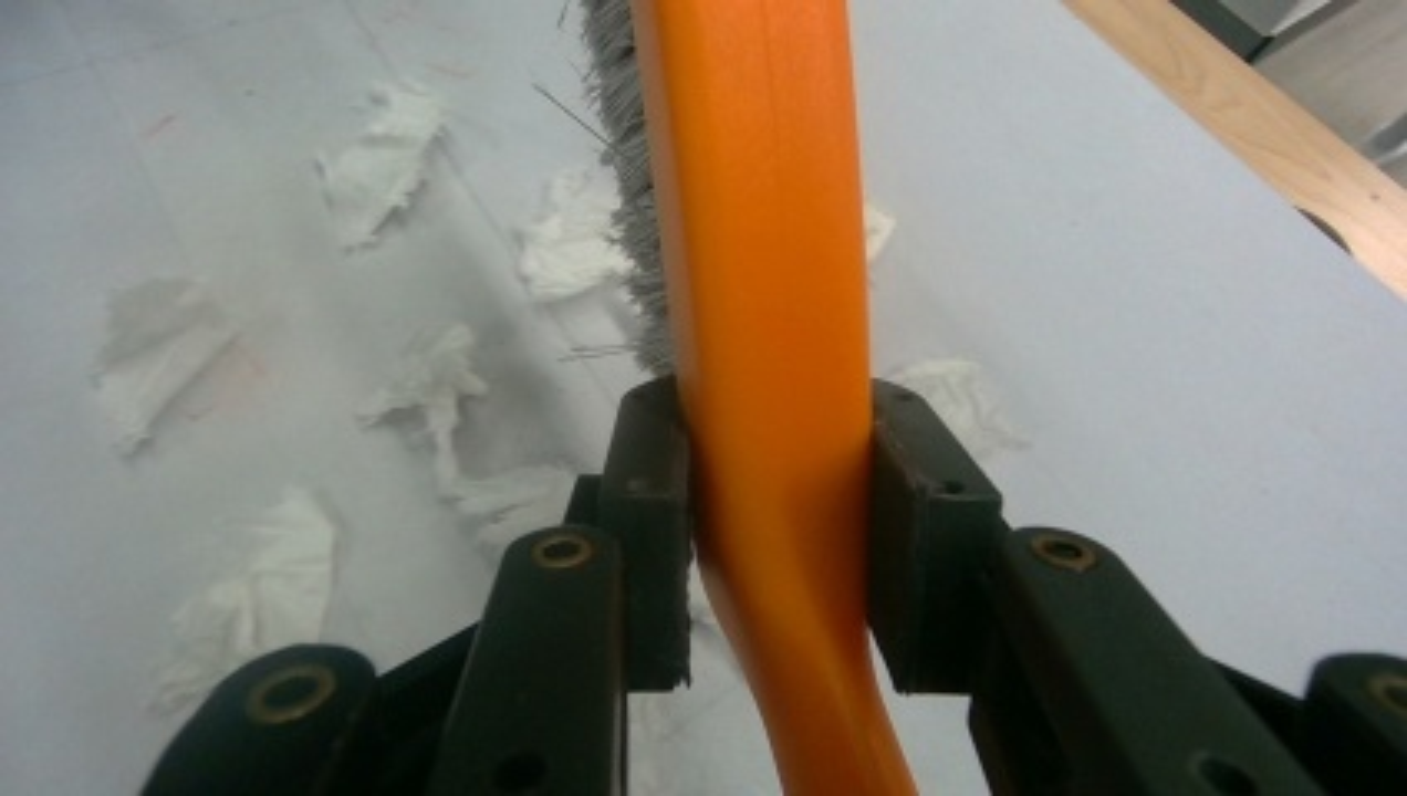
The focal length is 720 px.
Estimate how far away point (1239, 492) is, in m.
0.240
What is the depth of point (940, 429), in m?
0.090
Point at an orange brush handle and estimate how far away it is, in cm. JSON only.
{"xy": [744, 58], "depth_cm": 7.6}
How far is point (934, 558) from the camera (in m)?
0.075
